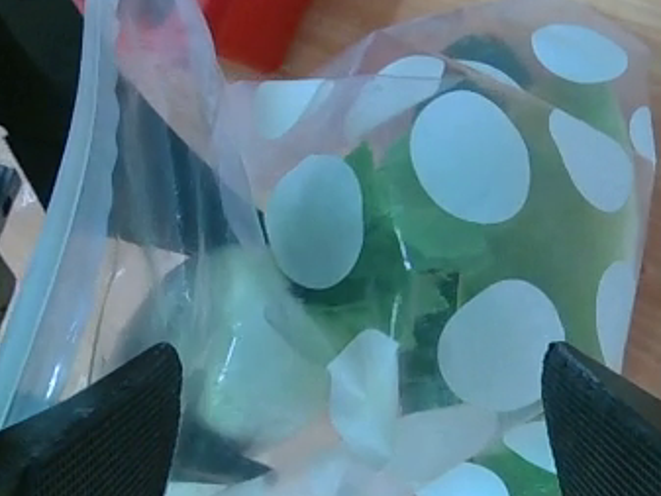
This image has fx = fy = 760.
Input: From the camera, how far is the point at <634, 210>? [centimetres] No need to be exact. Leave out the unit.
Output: 19
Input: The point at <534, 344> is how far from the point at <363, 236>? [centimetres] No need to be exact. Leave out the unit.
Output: 5
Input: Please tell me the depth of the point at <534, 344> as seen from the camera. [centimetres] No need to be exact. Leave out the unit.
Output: 16
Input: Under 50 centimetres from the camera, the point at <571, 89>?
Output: yep
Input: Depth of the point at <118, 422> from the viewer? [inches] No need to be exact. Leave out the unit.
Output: 4
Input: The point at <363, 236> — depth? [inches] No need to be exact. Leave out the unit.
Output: 6
